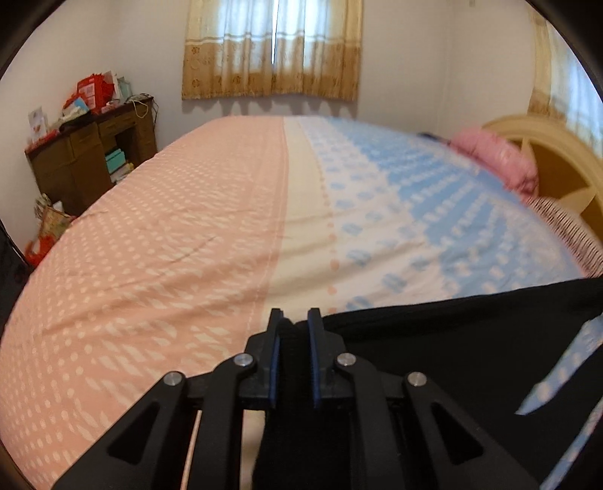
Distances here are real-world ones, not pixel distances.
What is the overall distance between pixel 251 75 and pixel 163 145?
1.103 meters

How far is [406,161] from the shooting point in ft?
2.050

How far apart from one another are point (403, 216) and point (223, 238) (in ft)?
0.961

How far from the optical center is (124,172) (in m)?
1.439

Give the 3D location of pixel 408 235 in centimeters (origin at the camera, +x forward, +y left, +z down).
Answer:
(32.4, -17.5, -3.4)

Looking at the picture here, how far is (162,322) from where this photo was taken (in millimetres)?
179

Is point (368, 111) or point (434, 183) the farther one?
point (368, 111)

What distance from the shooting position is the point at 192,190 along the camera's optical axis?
14.70 inches

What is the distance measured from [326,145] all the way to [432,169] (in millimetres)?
363

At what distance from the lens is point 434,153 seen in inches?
32.40

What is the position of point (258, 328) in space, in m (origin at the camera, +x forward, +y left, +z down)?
(0.193, 0.031, 0.062)

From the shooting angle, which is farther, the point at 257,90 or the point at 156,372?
the point at 257,90

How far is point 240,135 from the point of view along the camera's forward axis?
709mm

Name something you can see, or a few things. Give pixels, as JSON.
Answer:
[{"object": "cluttered wooden dresser", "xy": [91, 158]}, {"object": "black pants", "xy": [452, 347]}]

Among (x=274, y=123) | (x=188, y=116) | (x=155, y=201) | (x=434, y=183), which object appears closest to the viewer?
(x=155, y=201)

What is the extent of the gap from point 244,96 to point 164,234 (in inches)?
77.94

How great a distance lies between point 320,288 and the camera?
0.772ft

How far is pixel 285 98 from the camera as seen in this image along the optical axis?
169.0cm
